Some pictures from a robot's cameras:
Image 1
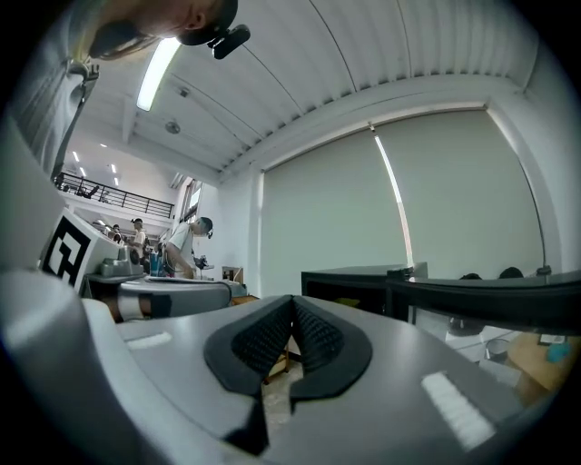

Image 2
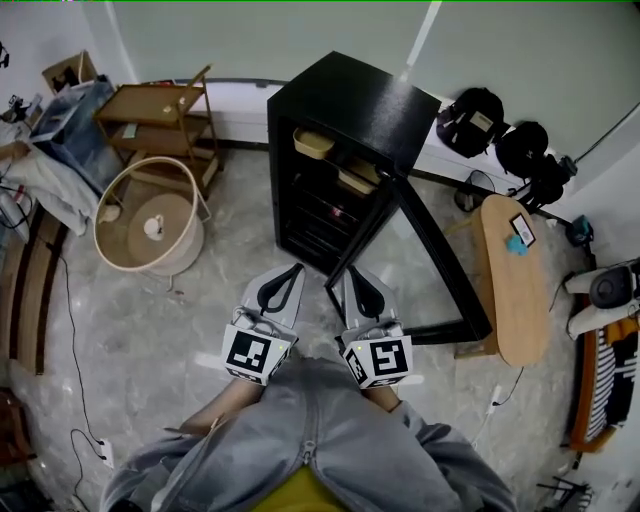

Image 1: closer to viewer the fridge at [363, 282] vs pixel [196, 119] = fridge at [363, 282]
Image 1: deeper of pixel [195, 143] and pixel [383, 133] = pixel [195, 143]
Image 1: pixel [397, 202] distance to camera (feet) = 4
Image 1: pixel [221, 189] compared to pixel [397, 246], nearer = pixel [397, 246]
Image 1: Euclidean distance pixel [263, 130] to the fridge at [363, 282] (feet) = 7
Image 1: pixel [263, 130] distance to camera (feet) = 6
